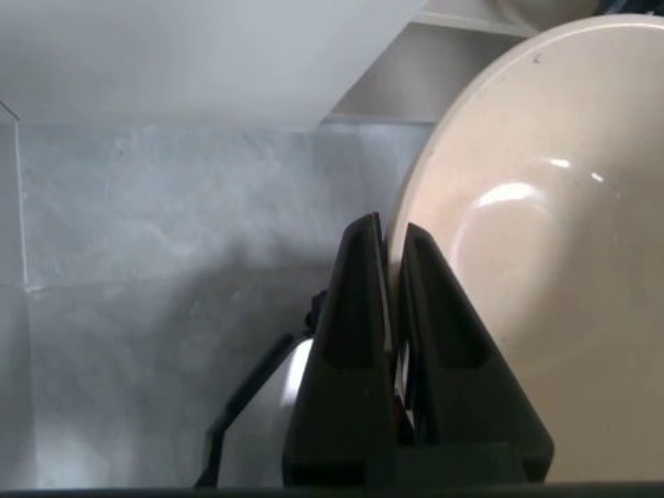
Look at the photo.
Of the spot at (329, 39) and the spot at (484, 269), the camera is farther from the spot at (329, 39).
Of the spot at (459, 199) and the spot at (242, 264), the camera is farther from the spot at (242, 264).
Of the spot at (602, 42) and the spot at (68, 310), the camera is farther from the spot at (68, 310).
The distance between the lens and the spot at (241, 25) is 40 cm.
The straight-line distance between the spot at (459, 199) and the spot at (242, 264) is 65 cm.
